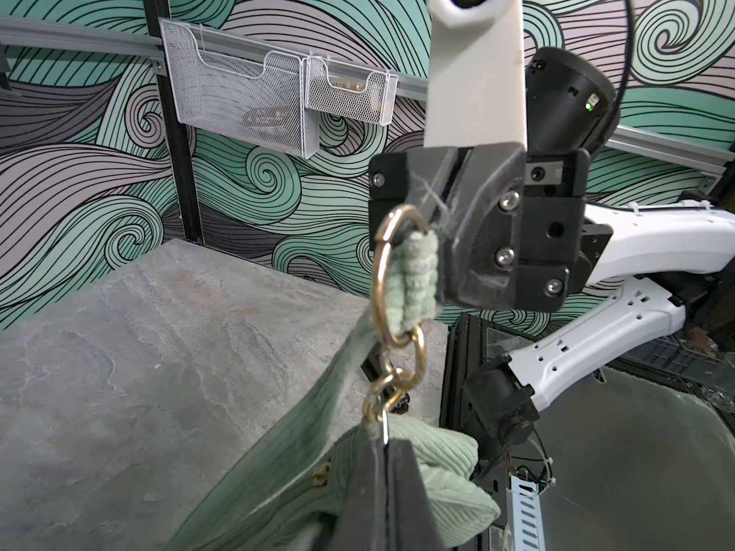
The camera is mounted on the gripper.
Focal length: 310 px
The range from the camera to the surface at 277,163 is 70 cm.
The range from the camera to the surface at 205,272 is 72 cm.
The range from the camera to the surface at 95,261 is 65 cm.
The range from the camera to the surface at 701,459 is 50 cm.
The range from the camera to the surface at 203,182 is 79 cm.
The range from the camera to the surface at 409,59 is 53 cm.
